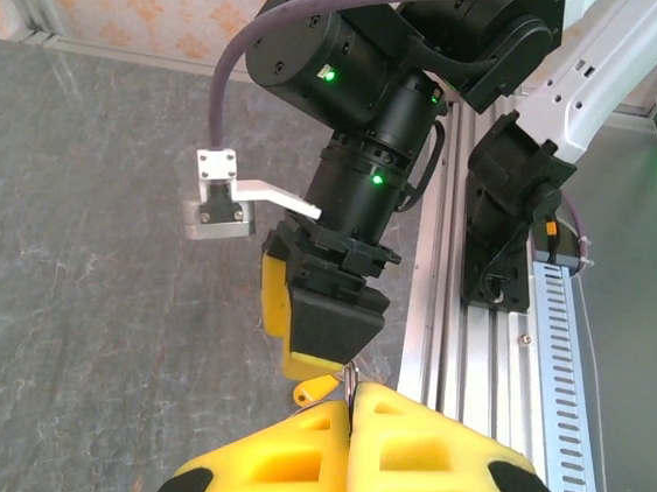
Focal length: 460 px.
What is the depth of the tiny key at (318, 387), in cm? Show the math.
Real size ≈ 4.2 cm
Edges: (293, 399), (336, 379)
Apparent size = √((336 - 293)² + (399 - 379)²) = 47 px
Depth = focal length × real size / apparent size = 460 × 4.2 / 47 = 41.1 cm
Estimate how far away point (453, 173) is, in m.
0.596
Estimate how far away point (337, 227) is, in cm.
27.2
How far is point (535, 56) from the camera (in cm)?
25.0
